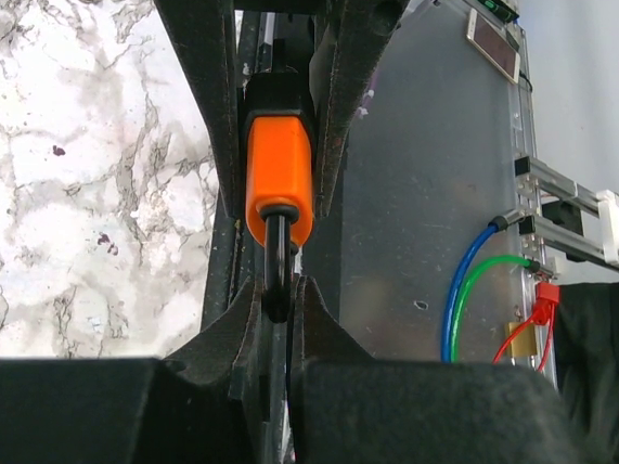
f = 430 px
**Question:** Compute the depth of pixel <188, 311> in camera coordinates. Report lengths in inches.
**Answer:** About 14.7 in

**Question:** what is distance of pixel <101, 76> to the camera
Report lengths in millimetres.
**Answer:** About 368 mm

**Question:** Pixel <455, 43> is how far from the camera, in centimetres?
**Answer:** About 72.3 cm

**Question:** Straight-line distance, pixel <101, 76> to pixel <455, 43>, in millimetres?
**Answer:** About 589 mm

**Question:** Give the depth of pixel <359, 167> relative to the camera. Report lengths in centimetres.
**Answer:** About 52.9 cm

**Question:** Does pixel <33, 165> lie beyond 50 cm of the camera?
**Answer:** No

